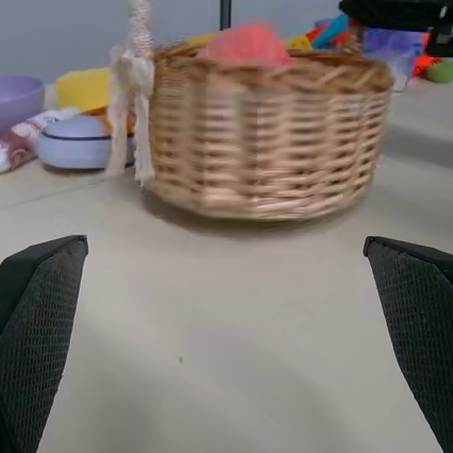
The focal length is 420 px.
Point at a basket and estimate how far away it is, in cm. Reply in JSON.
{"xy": [263, 123], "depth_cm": 23.4}
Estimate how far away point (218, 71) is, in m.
0.23
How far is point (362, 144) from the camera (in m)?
0.26
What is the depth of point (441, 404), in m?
0.07
